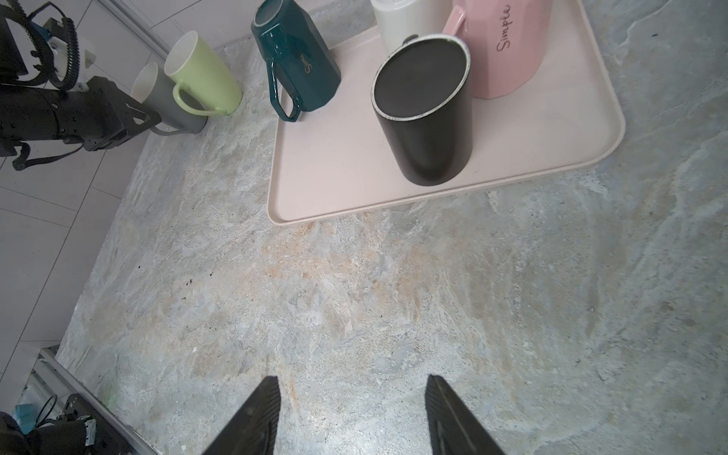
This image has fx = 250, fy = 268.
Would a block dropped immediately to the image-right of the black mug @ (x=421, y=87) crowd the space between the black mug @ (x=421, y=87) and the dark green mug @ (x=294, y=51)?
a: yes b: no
b
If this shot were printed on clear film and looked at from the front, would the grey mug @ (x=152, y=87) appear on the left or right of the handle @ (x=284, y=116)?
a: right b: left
b
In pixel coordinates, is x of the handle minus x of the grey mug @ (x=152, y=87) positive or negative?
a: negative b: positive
b
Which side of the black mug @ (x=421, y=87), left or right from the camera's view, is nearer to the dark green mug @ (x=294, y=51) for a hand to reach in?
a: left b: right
a
